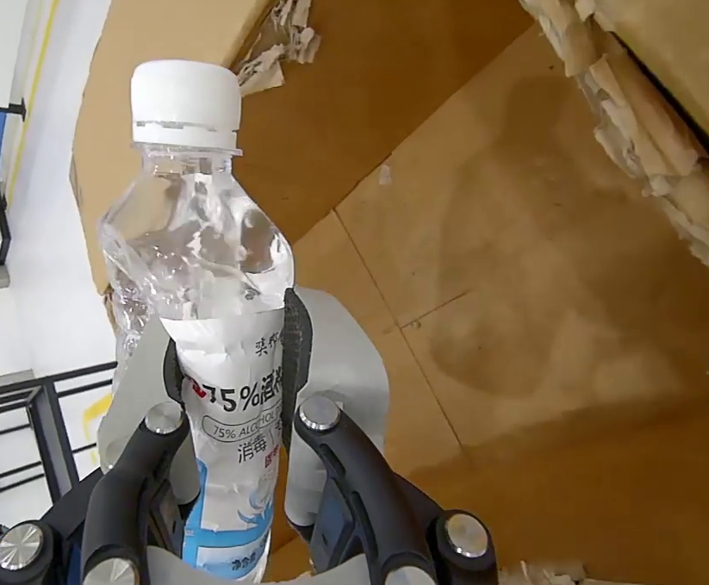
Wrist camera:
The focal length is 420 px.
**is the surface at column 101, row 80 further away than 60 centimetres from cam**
no

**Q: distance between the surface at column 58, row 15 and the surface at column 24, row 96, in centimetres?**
The direct distance between the surface at column 58, row 15 and the surface at column 24, row 96 works out to 98.8 centimetres.

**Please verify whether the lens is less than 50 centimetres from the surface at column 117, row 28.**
yes

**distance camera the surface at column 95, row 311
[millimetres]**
Along the camera's viewing axis, the surface at column 95, row 311 is 2494 millimetres out.

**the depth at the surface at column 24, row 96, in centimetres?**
From where the picture was taken, the surface at column 24, row 96 is about 288.0 centimetres away.

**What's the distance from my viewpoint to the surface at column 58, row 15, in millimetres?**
Looking through the camera, the surface at column 58, row 15 is about 2300 millimetres away.

